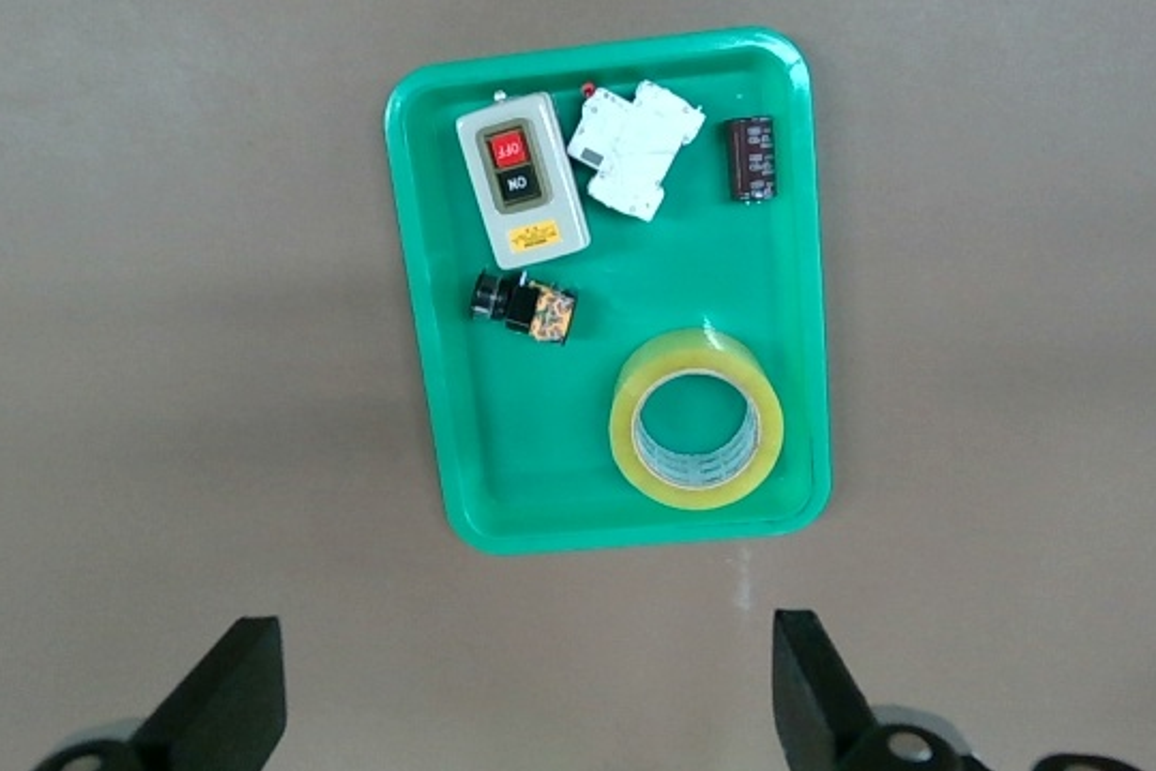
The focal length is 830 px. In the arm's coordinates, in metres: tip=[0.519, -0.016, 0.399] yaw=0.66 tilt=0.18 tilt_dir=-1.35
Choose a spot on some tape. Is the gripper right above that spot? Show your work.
Tape: pixel (713, 478)
Going straight down, the gripper lands at: (613, 259)
Offset right in the image ≈ 0.066 m
Offset up in the image ≈ -0.140 m
Image right, in the arm's axes = (cos(yaw), sin(yaw)) = (cos(0.66), sin(0.66)) = (0.790, 0.613)
Image up, in the arm's axes = (-sin(yaw), cos(yaw)) = (-0.613, 0.790)
Move = offset right × image right + offset up × image up = 0.066 × (0.790, 0.613) + (-0.140) × (-0.613, 0.790) = (0.138, -0.070) m
Target = tip + move = (0.519, -0.016) + (0.138, -0.070) = (0.657, -0.086) m
Distance to move = √(0.138² + (-0.070)²) = 0.155 m
Lined up (within 0.02 m)? 0.155 ≥ 0.02, so no
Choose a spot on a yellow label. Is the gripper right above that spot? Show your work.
Yellow label: pixel (531, 236)
Going straight down, the gripper lands at: (613, 259)
Offset right in the image ≈ -0.047 m
Offset up in the image ≈ 0.024 m
Image right, in the arm's axes = (cos(yaw), sin(yaw)) = (cos(0.66), sin(0.66)) = (0.790, 0.613)
Image up, in the arm's axes = (-sin(yaw), cos(yaw)) = (-0.613, 0.790)
Move = offset right × image right + offset up × image up = -0.047 × (0.790, 0.613) + 0.024 × (-0.613, 0.790) = (-0.052, -0.010) m
Target = tip + move = (0.519, -0.016) + (-0.052, -0.010) = (0.467, -0.026) m
Distance to move = √((-0.052)² + (-0.010)²) = 0.053 m
Lined up (within 0.02 m)? 0.053 ≥ 0.02, so no
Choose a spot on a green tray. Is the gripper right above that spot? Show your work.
Green tray: pixel (531, 482)
Going straight down, the gripper lands at: (613, 259)
Offset right in the image ≈ -0.061 m
Offset up in the image ≈ -0.162 m
Image right, in the arm's axes = (cos(yaw), sin(yaw)) = (cos(0.66), sin(0.66)) = (0.790, 0.613)
Image up, in the arm's axes = (-sin(yaw), cos(yaw)) = (-0.613, 0.790)
Move = offset right × image right + offset up × image up = -0.061 × (0.790, 0.613) + (-0.162) × (-0.613, 0.790) = (0.051, -0.165) m
Target = tip + move = (0.519, -0.016) + (0.051, -0.165) = (0.570, -0.181) m
Distance to move = √(0.051² + (-0.165)²) = 0.173 m
Lined up (within 0.02 m)? 0.173 ≥ 0.02, so no
